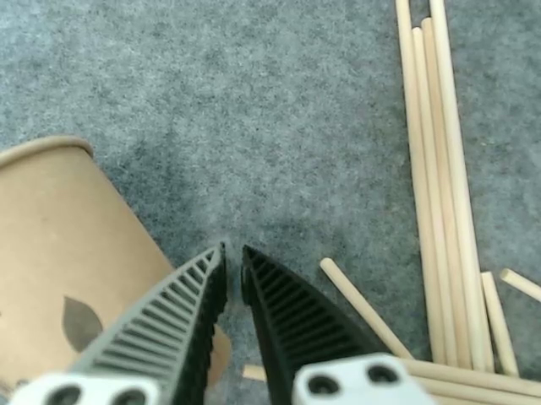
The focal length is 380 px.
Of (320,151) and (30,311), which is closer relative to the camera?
(30,311)

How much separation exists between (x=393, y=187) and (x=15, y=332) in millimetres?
146

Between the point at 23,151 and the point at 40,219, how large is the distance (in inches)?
0.71

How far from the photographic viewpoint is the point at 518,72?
181 millimetres

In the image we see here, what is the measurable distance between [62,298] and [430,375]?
14.0cm

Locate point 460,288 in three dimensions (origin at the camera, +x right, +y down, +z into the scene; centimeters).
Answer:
(8.1, 3.7, 16.3)

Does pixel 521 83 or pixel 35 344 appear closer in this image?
pixel 35 344

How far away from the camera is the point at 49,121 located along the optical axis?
16.4 centimetres

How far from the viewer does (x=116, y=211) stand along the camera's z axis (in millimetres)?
117

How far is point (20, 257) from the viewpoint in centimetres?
9.2

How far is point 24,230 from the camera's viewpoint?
0.094 m

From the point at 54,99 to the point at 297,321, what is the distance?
14.4 centimetres

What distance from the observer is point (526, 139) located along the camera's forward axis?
17.8cm

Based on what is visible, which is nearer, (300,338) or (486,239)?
(300,338)

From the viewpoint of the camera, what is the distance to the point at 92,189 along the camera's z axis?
0.112 meters

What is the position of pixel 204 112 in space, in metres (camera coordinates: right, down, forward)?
(-0.028, -0.040, 0.169)

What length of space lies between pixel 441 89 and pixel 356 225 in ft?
0.237

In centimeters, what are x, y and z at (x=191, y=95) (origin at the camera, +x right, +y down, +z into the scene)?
(-3.5, -4.8, 17.0)

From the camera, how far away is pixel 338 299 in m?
0.165

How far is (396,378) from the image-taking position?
73mm
